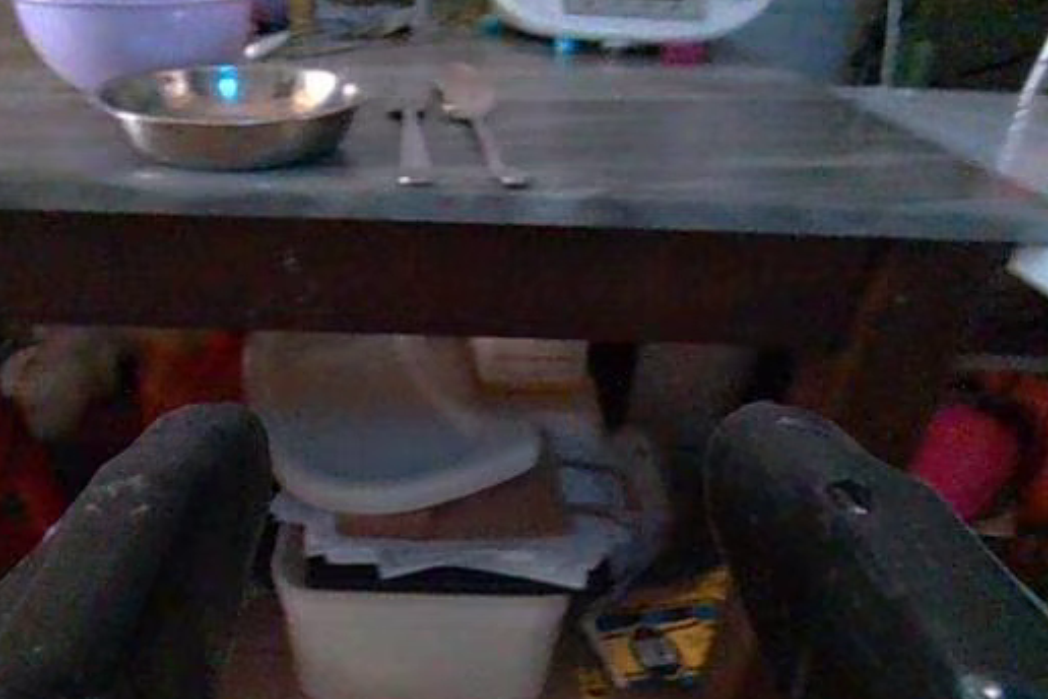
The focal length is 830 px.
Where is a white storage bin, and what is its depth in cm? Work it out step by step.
Position in the image: (366, 647)
Edges: (283, 608), (545, 675)
Apparent size = √((545 − 283)² + (675 − 608)²) = 270 px
Actual size ≈ 30.1 cm
Distance from the camera = focal length × actual size / apparent size = 830 × 30.1 / 270 = 92.5 cm
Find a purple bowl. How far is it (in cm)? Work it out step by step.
Position in the image: (74, 39)
Edges: (27, 37), (250, 27)
Apparent size = √((250 − 27)² + (37 − 27)²) = 223 px
Actual size ≈ 12.4 cm
Distance from the camera = focal length × actual size / apparent size = 830 × 12.4 / 223 = 46.2 cm
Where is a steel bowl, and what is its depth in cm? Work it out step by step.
Position in the image: (254, 135)
Edges: (119, 122), (355, 112)
Apparent size = √((355 − 119)² + (122 − 112)²) = 236 px
Actual size ≈ 11.1 cm
Distance from the camera = focal length × actual size / apparent size = 830 × 11.1 / 236 = 39.0 cm
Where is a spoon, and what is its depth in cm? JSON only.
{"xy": [466, 90], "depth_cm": 54.6}
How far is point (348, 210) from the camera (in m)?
0.39
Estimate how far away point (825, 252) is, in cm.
41.4
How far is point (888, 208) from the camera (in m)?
0.39
